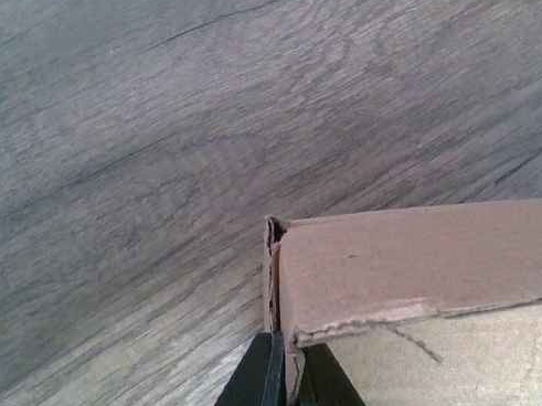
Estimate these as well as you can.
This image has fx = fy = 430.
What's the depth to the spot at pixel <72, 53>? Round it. Looks like 8 inches.
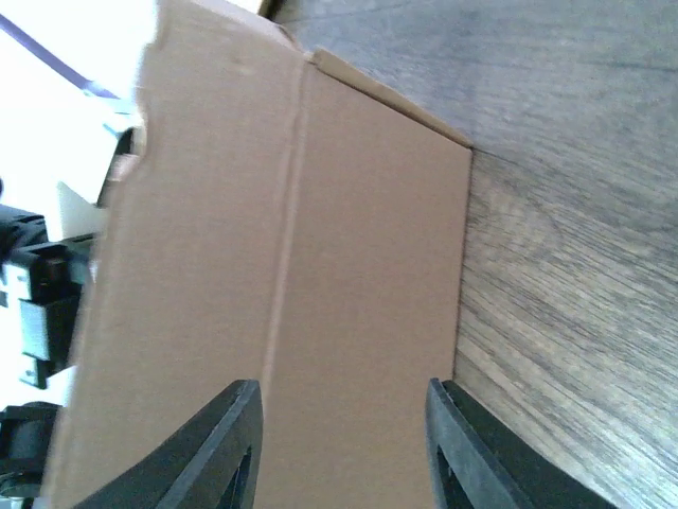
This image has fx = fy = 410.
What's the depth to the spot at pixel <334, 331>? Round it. Looks like 6 inches.
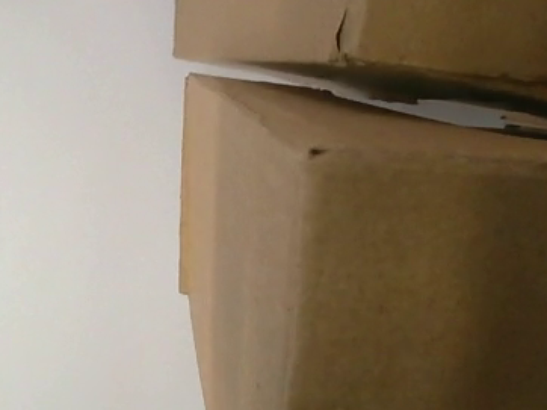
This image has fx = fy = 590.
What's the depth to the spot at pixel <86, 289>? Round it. Looks like 16 inches.
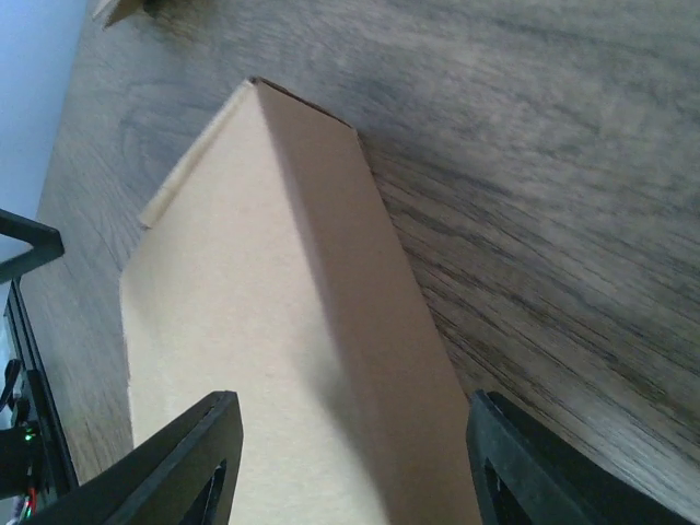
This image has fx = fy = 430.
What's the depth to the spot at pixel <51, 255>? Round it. Looks like 9 inches.
